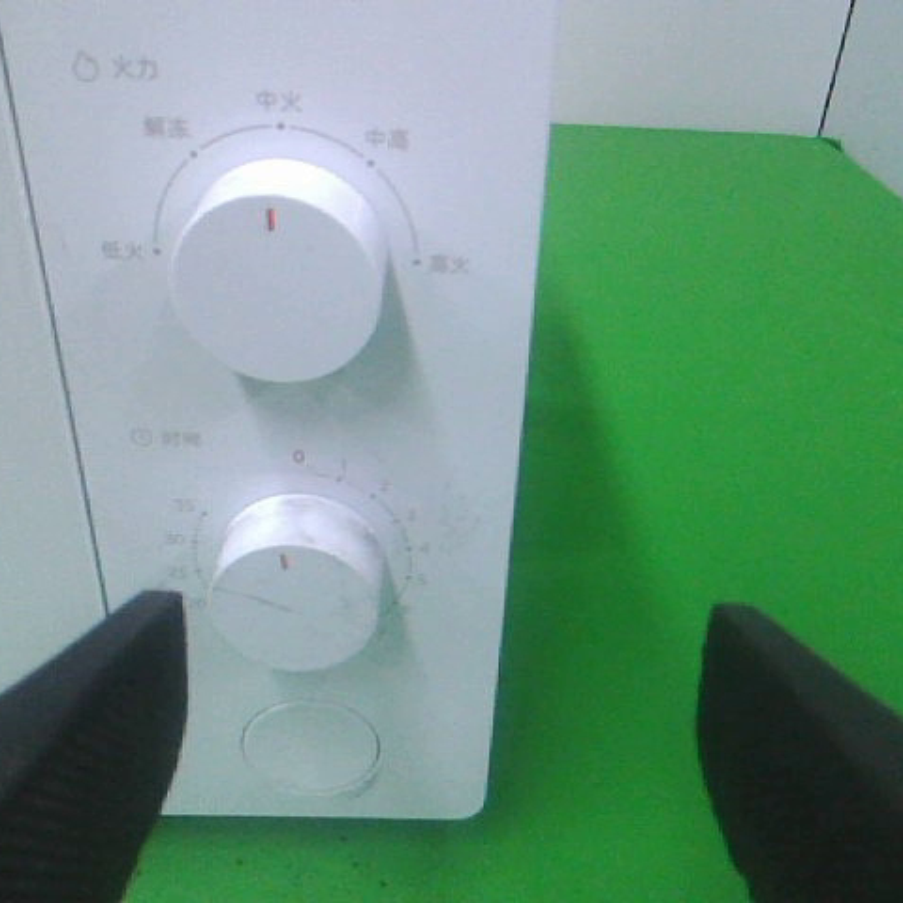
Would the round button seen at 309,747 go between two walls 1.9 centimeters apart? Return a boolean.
false
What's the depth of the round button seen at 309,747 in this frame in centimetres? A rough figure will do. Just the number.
24
